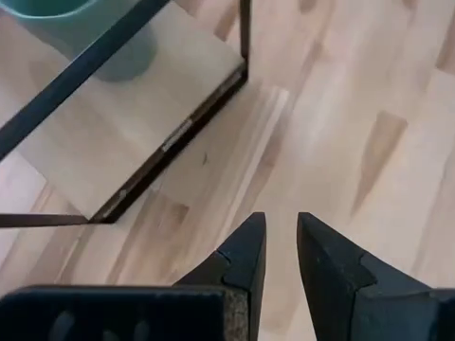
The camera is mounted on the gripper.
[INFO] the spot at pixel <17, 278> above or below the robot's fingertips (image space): below
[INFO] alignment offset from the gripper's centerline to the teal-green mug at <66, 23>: 12.6 cm left, then 7.8 cm up
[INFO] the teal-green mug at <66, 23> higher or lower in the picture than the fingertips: higher
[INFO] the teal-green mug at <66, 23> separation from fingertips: 18.2 cm
